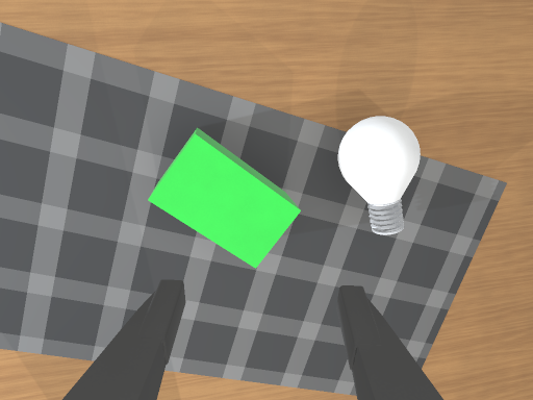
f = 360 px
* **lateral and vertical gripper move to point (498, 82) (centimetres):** right: 19, then up: 5
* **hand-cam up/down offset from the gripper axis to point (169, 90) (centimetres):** up: 5
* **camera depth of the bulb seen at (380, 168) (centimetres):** 24
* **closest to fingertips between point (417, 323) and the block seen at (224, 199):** block seen at (224, 199)
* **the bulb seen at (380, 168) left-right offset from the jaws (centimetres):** right: 8
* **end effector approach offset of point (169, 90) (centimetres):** 16
